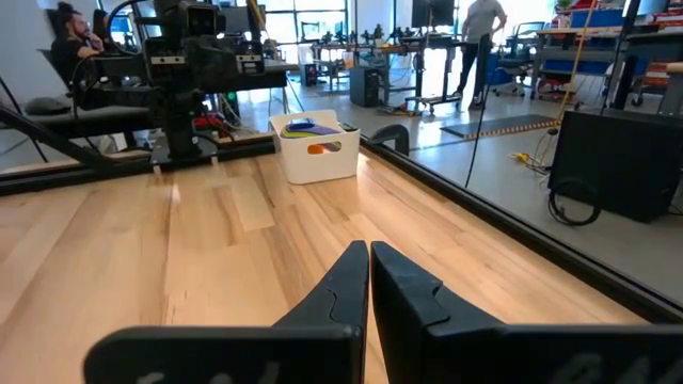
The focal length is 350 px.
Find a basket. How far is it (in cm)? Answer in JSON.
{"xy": [340, 158], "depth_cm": 59.6}
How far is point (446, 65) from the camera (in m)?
4.79
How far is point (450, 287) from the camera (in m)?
0.34
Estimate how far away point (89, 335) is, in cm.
29.9
